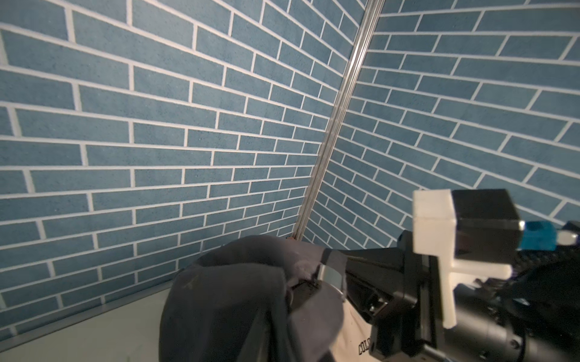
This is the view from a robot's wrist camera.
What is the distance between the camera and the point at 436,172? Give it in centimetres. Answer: Roughly 53.6 cm
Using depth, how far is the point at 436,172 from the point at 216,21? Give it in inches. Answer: Roughly 23.7 in
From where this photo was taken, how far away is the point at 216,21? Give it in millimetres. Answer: Roughly 365 mm
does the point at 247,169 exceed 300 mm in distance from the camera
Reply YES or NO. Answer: YES
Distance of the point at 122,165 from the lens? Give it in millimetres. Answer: Roughly 364 mm
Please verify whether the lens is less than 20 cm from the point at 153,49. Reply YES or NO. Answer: NO
